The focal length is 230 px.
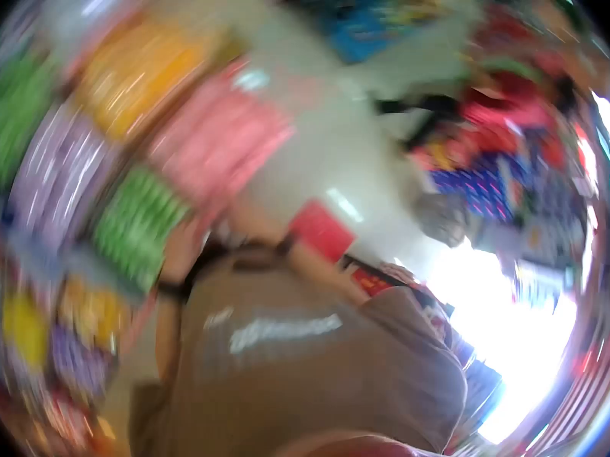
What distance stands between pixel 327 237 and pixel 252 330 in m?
1.32

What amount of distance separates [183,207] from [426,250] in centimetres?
261.8

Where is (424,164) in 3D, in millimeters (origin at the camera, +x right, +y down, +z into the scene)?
(982, -515, 1679)

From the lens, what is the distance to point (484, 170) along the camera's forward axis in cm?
134.8

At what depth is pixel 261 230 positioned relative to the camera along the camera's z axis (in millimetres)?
2217

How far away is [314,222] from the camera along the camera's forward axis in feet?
4.68

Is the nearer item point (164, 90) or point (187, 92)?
point (164, 90)

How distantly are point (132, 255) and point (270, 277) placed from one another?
1.273ft

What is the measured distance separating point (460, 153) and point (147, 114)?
5.973ft

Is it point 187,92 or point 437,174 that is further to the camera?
point 437,174

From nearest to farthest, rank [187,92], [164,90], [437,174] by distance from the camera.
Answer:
1. [164,90]
2. [187,92]
3. [437,174]

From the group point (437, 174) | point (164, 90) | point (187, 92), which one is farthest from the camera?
point (437, 174)

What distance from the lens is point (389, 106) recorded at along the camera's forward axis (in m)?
1.45

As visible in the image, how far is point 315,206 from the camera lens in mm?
1456

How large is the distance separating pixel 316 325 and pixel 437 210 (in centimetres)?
207.0

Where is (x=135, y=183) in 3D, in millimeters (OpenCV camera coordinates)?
(-429, -112, 474)

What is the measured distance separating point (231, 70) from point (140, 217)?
19.16 inches

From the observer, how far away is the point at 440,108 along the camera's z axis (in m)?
1.20

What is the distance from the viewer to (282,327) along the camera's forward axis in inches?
10.99

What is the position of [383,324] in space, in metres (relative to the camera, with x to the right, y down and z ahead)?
(0.104, 0.127, 0.277)

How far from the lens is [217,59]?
1.578ft

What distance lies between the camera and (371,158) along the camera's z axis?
194.8 centimetres
